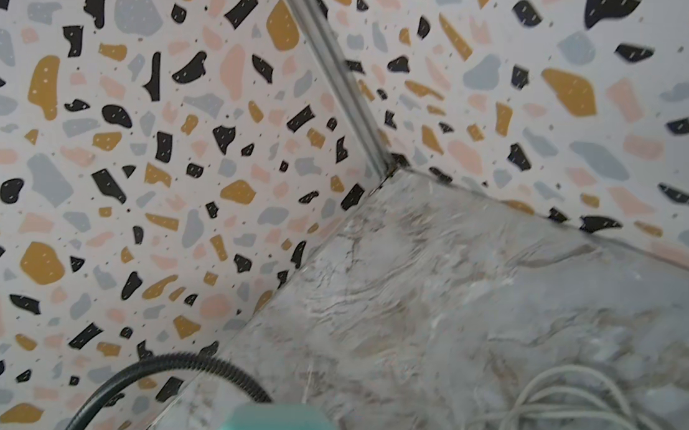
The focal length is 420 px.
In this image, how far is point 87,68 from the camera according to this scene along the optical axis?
20.93 inches

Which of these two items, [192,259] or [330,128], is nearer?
[192,259]

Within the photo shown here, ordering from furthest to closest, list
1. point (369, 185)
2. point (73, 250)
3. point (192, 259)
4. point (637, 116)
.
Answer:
point (369, 185) → point (192, 259) → point (73, 250) → point (637, 116)

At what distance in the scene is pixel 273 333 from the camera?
2.225 feet

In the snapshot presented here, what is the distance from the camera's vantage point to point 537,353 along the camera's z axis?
49.2 centimetres

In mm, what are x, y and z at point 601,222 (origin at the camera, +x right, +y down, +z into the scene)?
(301, 12, 561)

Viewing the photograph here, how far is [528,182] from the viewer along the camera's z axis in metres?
0.609

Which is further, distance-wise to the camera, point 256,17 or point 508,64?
point 256,17

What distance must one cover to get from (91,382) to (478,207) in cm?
68.8

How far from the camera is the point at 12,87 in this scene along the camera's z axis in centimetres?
48.8

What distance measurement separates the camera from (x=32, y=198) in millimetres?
530

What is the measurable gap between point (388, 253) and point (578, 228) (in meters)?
0.249

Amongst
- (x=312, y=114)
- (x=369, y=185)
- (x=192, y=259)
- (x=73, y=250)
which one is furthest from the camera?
(x=369, y=185)

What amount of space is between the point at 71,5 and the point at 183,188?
0.884 ft

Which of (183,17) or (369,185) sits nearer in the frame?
(183,17)

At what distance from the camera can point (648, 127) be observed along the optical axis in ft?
1.443

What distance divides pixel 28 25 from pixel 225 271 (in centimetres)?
44.0

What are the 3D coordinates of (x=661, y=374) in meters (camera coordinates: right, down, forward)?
(0.292, 0.143, 0.437)

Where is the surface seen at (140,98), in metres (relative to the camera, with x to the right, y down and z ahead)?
(-0.296, -0.157, 0.580)

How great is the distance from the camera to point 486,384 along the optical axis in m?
0.490

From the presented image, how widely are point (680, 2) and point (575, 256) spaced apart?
27.4cm

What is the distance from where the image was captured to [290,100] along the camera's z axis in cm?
71.1

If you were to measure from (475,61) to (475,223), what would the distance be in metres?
0.219
